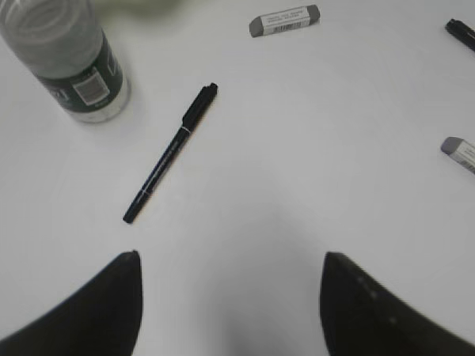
[request] Which side of the pen near [204, 99], right or left from the camera's view, can a gripper come in from sideways with no risk of bumping the bottle near [57, 37]?
[reply] right
[request] If the image is rotated 180 degrees, which side of the eraser near [298, 17] does the bottle near [57, 37] end up on: left or right?
[reply] right
[request] Turn this picture upside down. Is the eraser near [298, 17] then on the right or left of the pen near [204, 99]?
[reply] left
[request] With a dark bar growing down from the image's top, would the pen near [204, 99] stay uncovered longer than the eraser near [298, 17]?
[reply] yes
[request] Would the bottle near [57, 37] take up less of the picture if it were relocated to the eraser near [298, 17]'s position?
[reply] yes
[request] With y measured downward from the top of the image, whose center has the lower y number, the pen near [204, 99] or the eraser near [298, 17]?
[reply] the eraser
